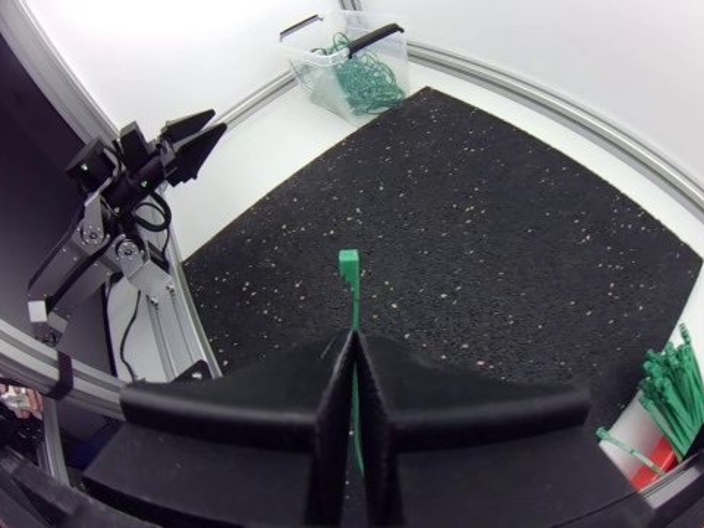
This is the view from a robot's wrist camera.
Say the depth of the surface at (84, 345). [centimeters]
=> I'd estimate 112.7 cm.
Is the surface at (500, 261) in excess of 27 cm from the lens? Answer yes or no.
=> yes
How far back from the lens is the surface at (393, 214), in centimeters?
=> Roughly 46.2 cm.
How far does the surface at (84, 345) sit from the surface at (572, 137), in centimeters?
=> I'd say 183.5 cm.
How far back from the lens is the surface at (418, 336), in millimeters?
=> Looks like 366 mm.
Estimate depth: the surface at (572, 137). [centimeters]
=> Roughly 44.8 cm.
